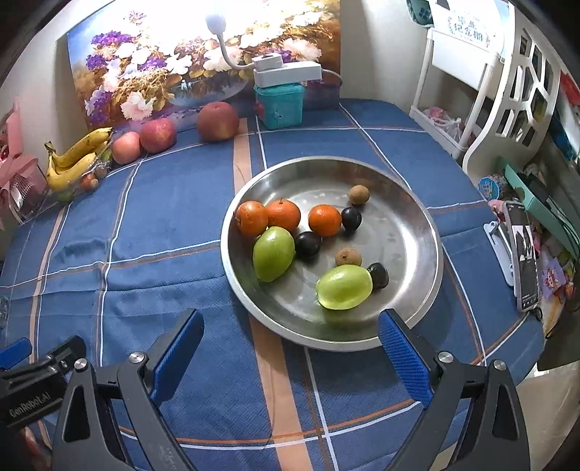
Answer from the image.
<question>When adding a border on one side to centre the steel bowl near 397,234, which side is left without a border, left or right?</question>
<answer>Left.</answer>
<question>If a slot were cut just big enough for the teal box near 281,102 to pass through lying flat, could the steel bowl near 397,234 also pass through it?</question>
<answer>No.</answer>
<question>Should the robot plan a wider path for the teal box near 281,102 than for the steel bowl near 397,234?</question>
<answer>No.</answer>
